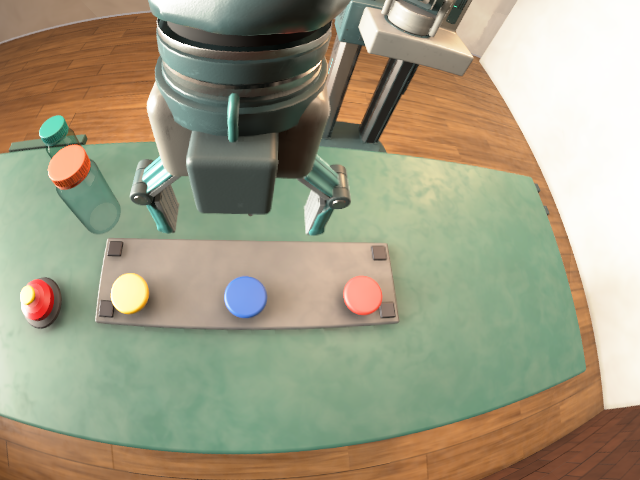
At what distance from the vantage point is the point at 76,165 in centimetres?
30.3

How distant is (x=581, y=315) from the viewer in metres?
1.695

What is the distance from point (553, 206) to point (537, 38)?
61.54 inches

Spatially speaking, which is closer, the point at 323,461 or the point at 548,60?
the point at 323,461

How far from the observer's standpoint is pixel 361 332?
43.8 cm

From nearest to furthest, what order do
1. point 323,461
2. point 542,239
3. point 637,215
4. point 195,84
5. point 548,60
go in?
point 195,84 → point 542,239 → point 323,461 → point 637,215 → point 548,60

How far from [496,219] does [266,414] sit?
557mm

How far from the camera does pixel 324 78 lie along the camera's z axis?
0.112 meters

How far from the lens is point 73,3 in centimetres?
183.2

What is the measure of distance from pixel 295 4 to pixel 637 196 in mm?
2466

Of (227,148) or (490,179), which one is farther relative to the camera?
(490,179)

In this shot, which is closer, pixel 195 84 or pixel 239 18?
pixel 239 18

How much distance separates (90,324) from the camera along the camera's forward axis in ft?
1.174

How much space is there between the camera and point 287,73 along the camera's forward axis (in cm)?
9.0

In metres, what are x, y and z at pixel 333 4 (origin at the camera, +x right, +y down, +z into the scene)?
(0.004, -0.064, 0.071)

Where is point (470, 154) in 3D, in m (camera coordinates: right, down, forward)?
(1.081, -0.614, 2.065)

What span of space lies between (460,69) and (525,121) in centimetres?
212.4

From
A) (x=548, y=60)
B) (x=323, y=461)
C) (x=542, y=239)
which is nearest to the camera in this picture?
(x=542, y=239)

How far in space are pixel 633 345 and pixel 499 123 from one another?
209.1cm

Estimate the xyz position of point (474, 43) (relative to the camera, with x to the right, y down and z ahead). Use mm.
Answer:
(1731, -2201, 2816)

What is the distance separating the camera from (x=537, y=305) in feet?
1.719

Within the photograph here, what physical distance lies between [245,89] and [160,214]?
0.424 ft

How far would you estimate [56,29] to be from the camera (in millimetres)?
1935
